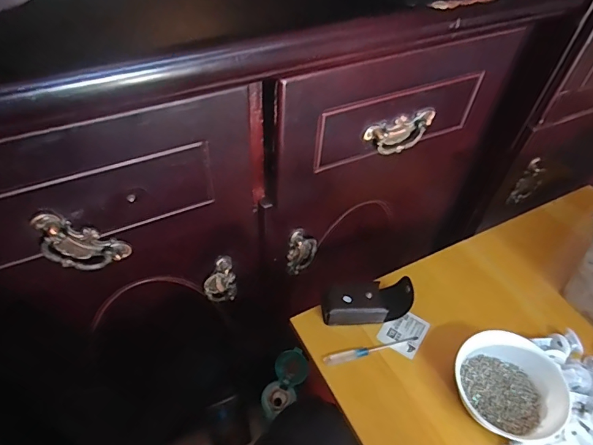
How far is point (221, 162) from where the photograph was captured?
1.274ft

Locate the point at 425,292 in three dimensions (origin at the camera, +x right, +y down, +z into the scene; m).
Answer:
(0.178, 0.097, 0.592)

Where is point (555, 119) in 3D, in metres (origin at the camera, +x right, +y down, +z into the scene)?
(0.324, -0.129, 0.536)

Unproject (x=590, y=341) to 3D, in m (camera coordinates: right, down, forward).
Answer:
(0.375, 0.152, 0.546)

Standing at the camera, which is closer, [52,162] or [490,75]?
[52,162]

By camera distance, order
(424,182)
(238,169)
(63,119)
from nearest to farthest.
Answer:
(63,119), (238,169), (424,182)

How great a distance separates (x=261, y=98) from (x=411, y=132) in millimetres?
180

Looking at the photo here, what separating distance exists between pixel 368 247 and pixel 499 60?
0.319 meters

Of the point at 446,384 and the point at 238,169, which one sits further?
the point at 446,384

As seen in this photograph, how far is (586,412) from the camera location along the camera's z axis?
461 mm

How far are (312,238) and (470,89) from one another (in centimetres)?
25.4

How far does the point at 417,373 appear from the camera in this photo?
0.497m

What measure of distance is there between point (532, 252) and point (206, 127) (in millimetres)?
524

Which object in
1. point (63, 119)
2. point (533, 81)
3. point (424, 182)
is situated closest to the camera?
point (63, 119)

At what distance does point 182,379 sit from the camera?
0.729m

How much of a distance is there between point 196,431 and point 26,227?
1.859ft

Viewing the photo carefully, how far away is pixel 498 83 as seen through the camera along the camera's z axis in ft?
1.597

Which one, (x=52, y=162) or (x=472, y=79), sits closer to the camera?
(x=52, y=162)

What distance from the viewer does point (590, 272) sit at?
1.747 ft

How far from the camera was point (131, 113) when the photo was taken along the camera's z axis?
30.9 cm

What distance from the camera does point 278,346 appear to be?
2.693 ft

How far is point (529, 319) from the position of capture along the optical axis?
0.593 m

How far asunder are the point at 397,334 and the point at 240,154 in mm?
302
